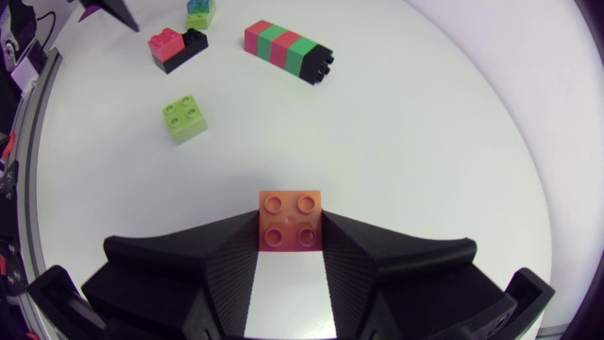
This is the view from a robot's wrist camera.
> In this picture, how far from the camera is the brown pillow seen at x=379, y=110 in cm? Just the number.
Can't see any brown pillow
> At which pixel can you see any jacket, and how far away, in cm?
Not in the image
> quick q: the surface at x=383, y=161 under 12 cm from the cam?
No
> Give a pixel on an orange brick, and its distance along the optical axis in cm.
x=290, y=231, 10.5 cm
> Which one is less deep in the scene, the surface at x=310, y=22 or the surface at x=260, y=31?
surface at x=260, y=31
